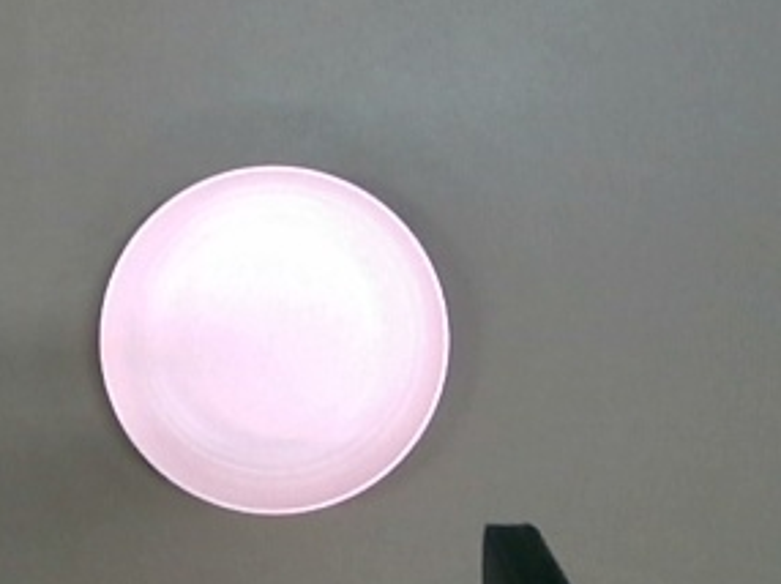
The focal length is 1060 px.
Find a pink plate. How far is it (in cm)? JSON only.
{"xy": [274, 309], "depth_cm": 61.5}
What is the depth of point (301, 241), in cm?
61.5
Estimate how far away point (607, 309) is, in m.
0.618
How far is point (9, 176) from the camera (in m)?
0.625
